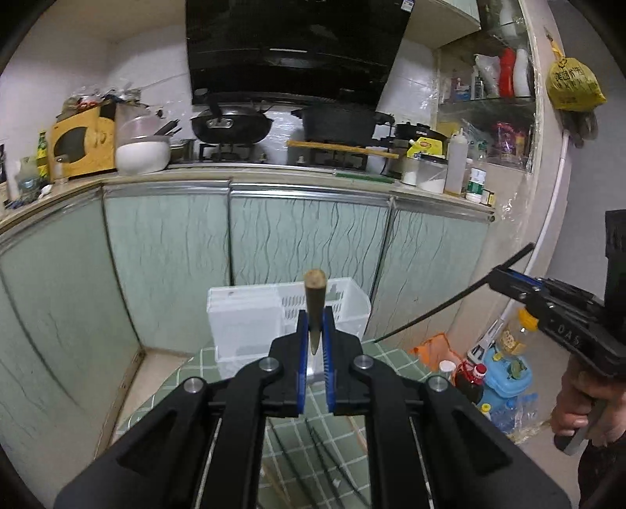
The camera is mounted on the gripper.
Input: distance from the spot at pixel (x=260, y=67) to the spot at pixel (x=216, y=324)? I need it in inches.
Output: 40.8 inches.
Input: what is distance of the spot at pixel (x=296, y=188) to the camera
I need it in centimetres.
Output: 61.2 centimetres.
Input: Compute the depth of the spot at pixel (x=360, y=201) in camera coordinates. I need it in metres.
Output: 0.643 metres.
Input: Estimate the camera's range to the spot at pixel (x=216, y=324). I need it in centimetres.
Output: 31.2 centimetres.
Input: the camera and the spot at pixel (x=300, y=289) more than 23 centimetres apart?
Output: Yes.
